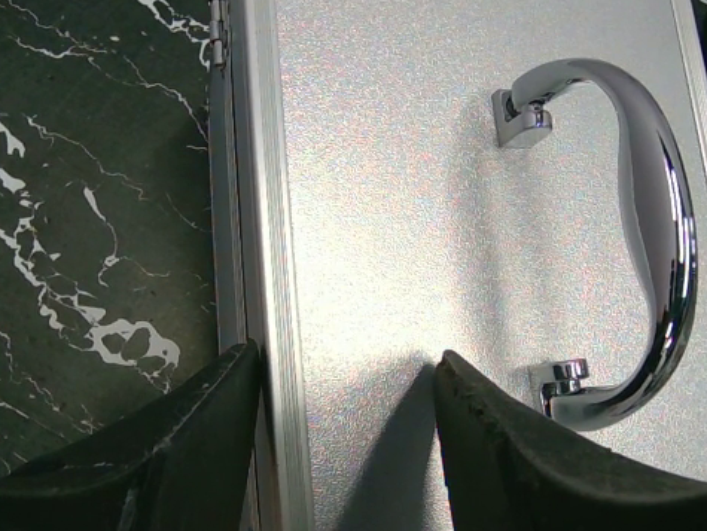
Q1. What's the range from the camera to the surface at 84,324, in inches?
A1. Roughly 10.8 inches from the viewpoint.

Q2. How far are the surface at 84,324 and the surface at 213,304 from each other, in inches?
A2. I get 2.4 inches.

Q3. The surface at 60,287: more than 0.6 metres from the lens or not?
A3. No.

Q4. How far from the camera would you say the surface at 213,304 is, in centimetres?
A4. That's 29.4 centimetres.

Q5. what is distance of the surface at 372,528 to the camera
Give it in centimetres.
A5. 13.7 centimetres, roughly.

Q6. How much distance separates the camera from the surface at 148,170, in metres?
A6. It's roughly 0.300 metres from the lens.

